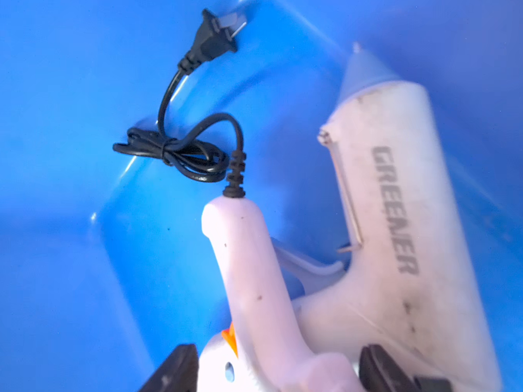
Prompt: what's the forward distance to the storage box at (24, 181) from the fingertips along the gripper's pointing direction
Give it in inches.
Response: 4.8 inches

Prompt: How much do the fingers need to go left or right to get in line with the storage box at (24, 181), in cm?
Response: left 19.8 centimetres

